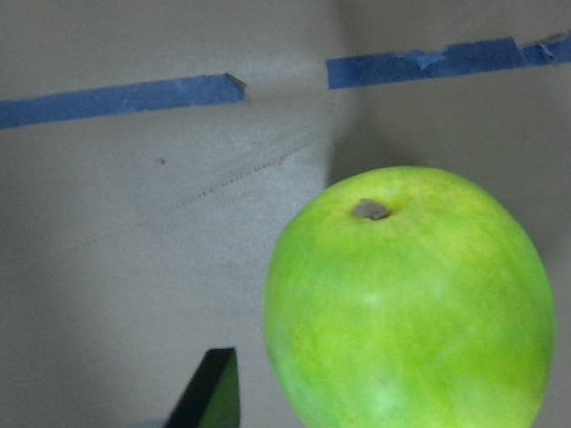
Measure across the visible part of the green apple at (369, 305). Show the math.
Actual span ≈ 7.8 cm
Opposite edges: (264, 305), (552, 305)
Span in the image = 552 − 264 = 288 px
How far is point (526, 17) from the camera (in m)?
0.168
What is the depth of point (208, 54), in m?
0.184
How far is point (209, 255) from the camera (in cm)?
21.3
